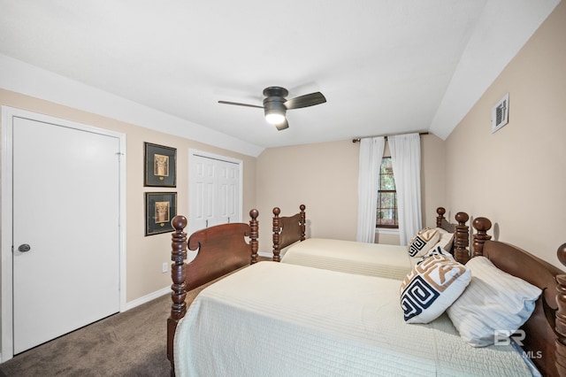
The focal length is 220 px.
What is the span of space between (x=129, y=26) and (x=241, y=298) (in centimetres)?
188

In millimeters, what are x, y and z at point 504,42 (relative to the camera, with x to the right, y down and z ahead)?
(1343, -887, 1358)

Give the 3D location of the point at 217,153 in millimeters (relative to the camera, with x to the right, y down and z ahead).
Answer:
(-1184, -628, 4027)

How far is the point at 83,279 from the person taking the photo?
7.65ft

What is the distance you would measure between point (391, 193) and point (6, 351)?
4.76 metres

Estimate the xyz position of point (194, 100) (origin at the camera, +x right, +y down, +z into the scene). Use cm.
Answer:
(-99, -98, 249)

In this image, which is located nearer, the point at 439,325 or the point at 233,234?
the point at 439,325

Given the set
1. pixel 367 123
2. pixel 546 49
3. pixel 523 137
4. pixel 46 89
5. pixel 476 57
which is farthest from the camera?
pixel 367 123

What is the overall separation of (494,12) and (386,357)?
6.04 feet

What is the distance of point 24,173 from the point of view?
1949mm

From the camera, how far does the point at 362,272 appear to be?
249 centimetres

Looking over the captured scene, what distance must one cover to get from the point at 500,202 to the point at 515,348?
40.6 inches

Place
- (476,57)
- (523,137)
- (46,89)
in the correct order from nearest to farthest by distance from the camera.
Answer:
(523,137)
(476,57)
(46,89)

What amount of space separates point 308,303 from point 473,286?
0.90 meters

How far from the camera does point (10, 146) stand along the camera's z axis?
1.88 meters

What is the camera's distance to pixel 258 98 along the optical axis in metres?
2.40

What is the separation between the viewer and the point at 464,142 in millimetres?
2477

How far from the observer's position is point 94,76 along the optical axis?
2.00 meters

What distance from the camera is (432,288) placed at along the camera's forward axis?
119 centimetres

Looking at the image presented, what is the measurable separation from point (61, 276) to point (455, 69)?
4.01 meters

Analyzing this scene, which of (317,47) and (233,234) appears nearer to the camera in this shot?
(317,47)

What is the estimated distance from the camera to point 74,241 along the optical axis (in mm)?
2277
